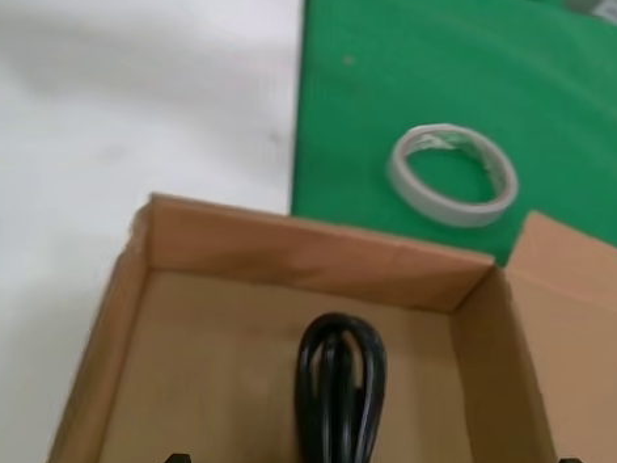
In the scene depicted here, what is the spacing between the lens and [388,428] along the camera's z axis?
247 mm

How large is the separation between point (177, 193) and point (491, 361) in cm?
20.4

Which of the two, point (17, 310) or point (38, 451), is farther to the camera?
point (17, 310)

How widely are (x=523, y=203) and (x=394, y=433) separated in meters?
0.213

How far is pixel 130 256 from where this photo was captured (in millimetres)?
226

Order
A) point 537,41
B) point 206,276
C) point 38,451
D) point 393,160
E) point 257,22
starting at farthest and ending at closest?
point 537,41
point 257,22
point 393,160
point 206,276
point 38,451

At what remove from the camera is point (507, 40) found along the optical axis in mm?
533

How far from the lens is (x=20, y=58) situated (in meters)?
0.366

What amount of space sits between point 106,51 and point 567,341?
364mm

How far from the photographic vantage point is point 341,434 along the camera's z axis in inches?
8.70

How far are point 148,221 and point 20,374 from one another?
0.289ft

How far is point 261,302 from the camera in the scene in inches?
10.75

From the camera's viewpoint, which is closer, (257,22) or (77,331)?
(77,331)

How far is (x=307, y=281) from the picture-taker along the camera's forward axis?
27.8 cm

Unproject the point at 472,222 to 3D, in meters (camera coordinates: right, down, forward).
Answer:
(0.111, -0.006, 0.343)

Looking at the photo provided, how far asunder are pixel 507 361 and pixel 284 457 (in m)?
0.116

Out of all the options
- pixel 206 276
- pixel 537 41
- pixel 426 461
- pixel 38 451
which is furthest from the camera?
pixel 537 41

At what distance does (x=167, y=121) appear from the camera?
354 mm

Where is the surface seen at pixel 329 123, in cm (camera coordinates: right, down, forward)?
(1.6, -8.0, 38.8)

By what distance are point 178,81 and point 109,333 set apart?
0.227 metres

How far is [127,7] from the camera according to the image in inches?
16.92

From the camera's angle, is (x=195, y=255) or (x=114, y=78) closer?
(x=195, y=255)

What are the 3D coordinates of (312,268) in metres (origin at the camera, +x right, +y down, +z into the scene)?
(0.002, 0.019, 0.269)
